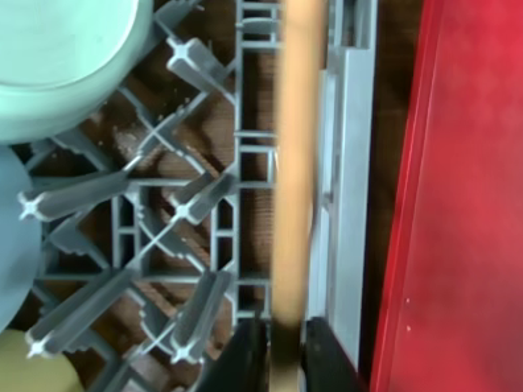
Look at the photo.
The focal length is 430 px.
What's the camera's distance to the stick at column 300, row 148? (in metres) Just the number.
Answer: 0.077
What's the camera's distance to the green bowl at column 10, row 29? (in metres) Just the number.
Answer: 0.137
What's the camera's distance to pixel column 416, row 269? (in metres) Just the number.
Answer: 0.240
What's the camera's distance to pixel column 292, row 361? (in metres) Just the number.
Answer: 0.087
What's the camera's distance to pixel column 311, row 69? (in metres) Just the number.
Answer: 0.072
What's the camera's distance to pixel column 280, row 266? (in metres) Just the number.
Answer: 0.084
